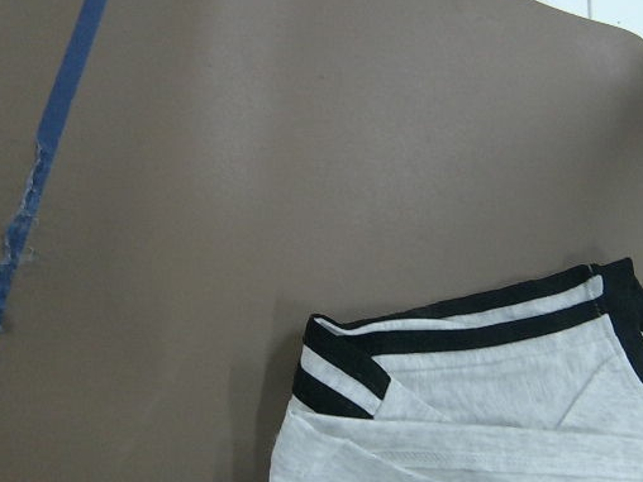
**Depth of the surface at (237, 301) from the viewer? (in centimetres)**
27 centimetres.

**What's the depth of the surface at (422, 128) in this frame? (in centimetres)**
34 centimetres.

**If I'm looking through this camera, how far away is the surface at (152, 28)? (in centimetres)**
30 centimetres.

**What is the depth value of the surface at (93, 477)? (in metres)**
0.23 metres.

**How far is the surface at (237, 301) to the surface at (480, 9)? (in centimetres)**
25 centimetres.

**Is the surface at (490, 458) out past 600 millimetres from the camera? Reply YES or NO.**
NO.

